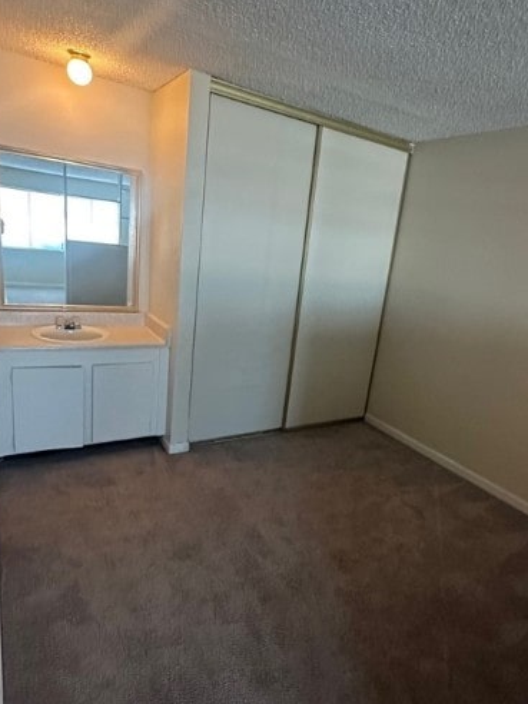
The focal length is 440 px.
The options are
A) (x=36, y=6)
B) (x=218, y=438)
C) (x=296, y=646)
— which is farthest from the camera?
(x=218, y=438)

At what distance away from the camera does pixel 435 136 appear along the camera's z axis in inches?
130

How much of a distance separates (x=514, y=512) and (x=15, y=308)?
11.4 feet

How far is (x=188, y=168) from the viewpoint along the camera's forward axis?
2631 mm

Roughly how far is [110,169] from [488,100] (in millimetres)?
2366

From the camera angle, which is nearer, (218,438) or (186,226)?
(186,226)

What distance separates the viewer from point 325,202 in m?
3.22

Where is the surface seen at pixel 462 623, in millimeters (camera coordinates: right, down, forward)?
(866, 1179, 1873)

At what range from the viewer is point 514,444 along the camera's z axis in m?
2.83

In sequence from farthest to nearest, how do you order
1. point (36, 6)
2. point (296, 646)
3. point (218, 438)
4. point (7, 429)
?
1. point (218, 438)
2. point (7, 429)
3. point (36, 6)
4. point (296, 646)

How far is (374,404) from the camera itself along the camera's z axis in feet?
13.0

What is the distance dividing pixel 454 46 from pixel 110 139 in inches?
84.1

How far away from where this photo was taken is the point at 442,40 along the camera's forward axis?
1.88 meters

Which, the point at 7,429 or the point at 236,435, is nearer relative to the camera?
the point at 7,429

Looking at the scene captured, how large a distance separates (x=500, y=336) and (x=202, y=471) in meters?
2.16

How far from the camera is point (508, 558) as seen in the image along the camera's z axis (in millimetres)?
2334

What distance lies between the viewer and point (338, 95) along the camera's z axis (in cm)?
268

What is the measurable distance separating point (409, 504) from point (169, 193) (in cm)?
250

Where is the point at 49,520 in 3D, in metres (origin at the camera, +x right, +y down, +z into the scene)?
(-1.08, 0.86, 2.26)

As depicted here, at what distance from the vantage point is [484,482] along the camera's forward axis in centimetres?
301

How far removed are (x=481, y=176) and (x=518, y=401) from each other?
1.56 m

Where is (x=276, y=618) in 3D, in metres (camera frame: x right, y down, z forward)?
(0.06, 1.10, 1.80)

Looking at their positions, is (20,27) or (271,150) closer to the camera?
(20,27)
